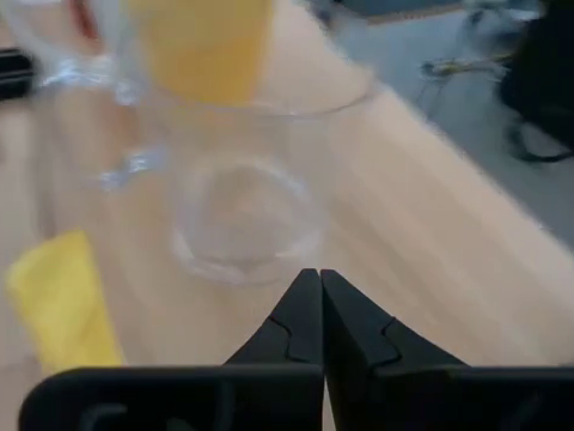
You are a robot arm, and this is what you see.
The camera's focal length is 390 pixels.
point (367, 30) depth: 2258 millimeters
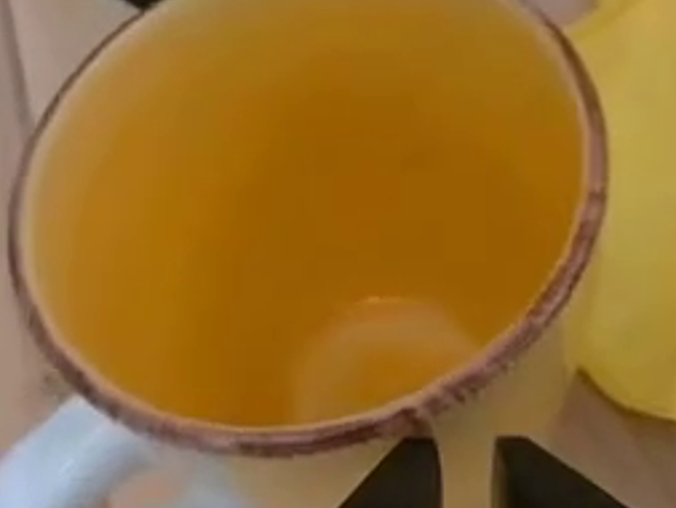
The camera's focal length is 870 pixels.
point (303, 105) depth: 161 millimeters
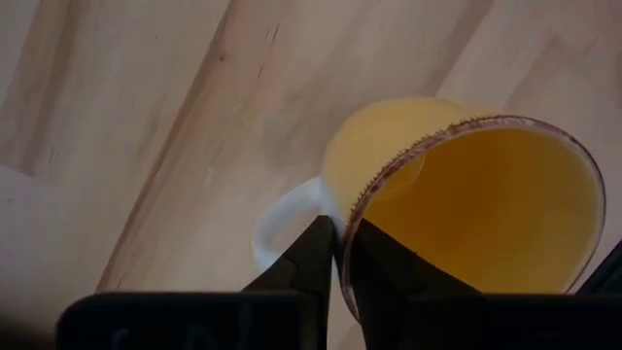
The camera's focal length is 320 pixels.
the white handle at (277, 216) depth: 207 millimeters
